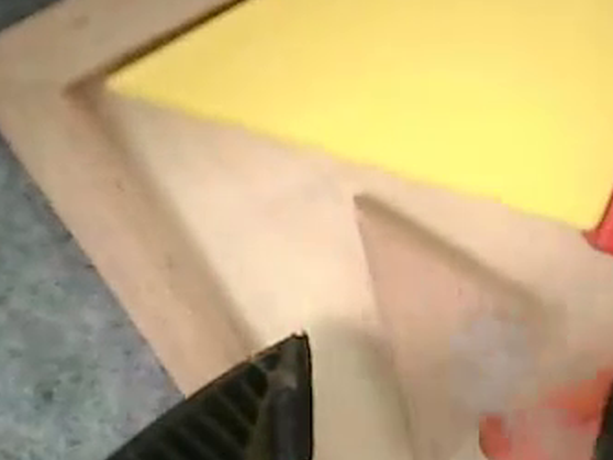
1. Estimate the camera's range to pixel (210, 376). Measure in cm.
12.3
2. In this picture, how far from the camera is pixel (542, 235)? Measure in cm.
12.4
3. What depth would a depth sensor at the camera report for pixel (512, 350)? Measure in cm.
12.7
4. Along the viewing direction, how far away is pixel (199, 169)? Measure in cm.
11.8
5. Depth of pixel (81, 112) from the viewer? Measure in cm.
11.1
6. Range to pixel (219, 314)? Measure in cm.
12.3
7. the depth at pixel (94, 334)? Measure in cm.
12.9
